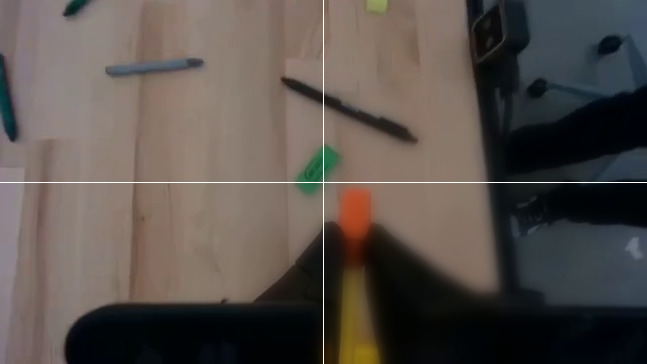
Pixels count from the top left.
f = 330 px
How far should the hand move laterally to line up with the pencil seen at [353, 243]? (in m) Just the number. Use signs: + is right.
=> -0.002
